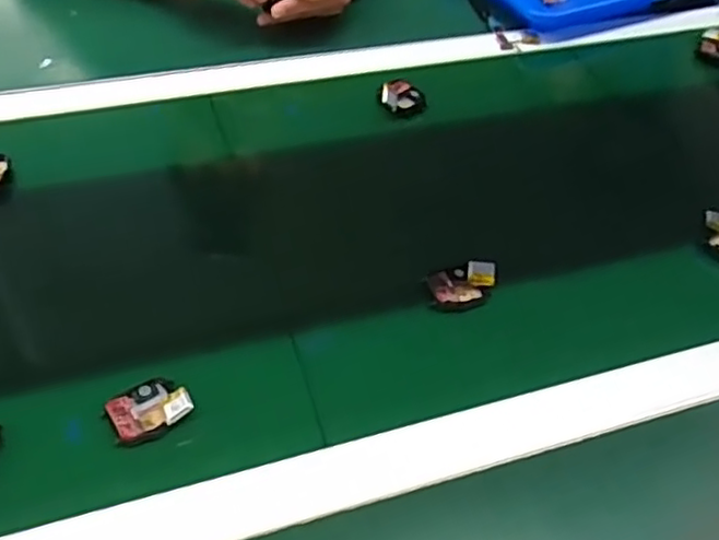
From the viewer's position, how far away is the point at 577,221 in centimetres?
150.5

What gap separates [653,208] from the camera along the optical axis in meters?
1.645

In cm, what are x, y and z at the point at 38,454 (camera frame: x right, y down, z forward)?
(-19.5, 11.2, 43.3)

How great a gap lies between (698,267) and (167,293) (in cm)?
86.0

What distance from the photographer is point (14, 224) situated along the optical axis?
1.078m

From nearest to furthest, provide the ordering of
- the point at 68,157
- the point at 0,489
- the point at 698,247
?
the point at 0,489 < the point at 698,247 < the point at 68,157

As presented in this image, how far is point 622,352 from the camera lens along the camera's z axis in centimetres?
53.0

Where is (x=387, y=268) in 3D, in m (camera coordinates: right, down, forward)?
(0.050, -0.003, 1.270)

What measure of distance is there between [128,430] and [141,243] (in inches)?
30.60

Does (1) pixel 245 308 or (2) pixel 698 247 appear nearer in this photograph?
(2) pixel 698 247

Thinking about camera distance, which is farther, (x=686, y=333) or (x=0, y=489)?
(x=686, y=333)

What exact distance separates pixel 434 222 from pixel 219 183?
38.1 cm

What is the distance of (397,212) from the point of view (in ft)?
4.068

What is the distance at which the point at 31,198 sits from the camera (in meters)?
1.081

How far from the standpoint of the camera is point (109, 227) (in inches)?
45.22

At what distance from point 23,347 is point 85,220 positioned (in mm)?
297

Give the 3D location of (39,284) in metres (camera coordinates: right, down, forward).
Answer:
(-0.502, 0.023, 1.112)

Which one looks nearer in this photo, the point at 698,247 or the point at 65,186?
the point at 698,247

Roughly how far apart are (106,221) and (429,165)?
553mm

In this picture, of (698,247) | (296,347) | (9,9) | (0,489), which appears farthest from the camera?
(9,9)

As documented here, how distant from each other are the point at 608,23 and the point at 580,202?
751mm

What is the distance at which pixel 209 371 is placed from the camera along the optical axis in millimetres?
475

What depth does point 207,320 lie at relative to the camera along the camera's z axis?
1.220 metres
